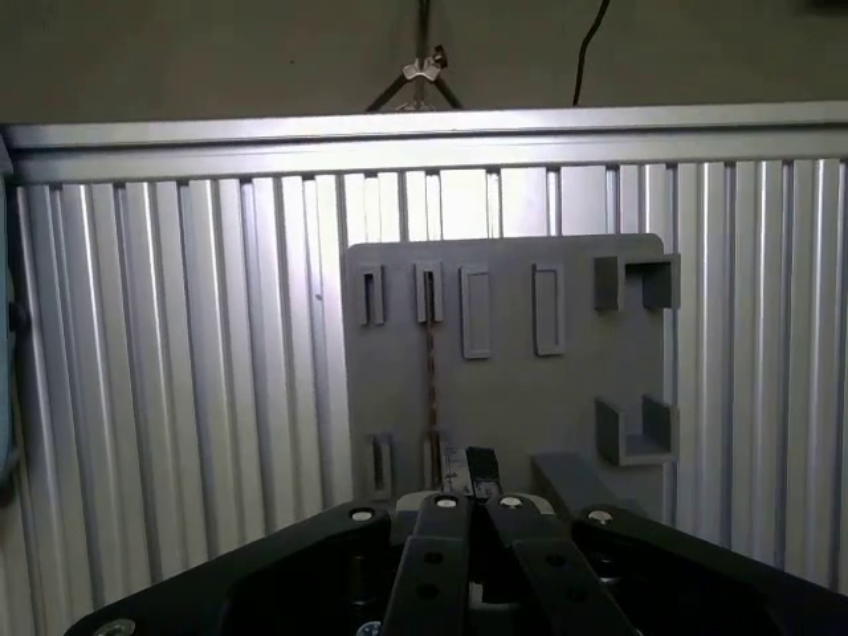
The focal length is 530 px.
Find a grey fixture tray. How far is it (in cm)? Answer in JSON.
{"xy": [549, 325], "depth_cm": 33.3}
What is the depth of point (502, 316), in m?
0.337
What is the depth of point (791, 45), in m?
1.034
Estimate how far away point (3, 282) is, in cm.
29.5
